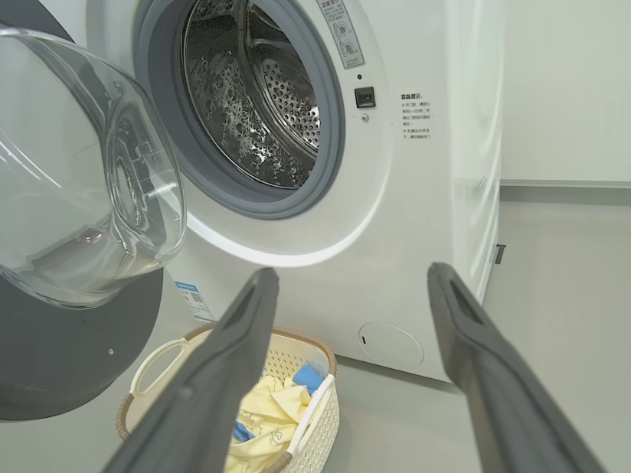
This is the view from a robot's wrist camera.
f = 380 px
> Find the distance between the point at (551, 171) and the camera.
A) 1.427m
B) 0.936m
B) 0.936m
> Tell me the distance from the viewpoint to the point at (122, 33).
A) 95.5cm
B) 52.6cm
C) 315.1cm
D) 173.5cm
B) 52.6cm
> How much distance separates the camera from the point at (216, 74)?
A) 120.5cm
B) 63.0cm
B) 63.0cm
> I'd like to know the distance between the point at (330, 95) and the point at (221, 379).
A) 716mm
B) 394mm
B) 394mm
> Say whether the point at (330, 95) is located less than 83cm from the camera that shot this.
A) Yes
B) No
A) Yes
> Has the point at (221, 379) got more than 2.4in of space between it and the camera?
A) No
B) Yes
B) Yes
